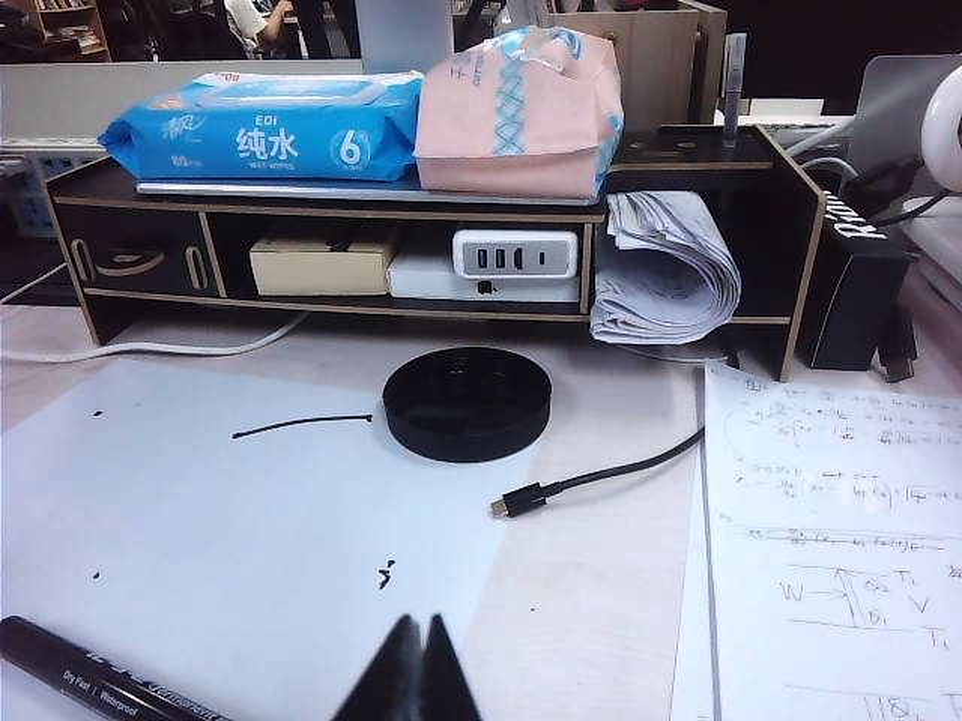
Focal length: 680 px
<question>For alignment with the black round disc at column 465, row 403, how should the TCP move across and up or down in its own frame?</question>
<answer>Go 1.1 centimetres to the left and 15.0 centimetres down.</answer>
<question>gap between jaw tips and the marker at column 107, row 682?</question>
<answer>21.1 centimetres.</answer>
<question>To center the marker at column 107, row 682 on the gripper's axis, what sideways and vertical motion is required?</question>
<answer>To line the gripper up with the marker at column 107, row 682 in its own frame, it should move 12.9 centimetres to the left and 14.5 centimetres down.</answer>
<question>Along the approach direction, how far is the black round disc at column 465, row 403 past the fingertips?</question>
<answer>Something like 26.5 centimetres.</answer>
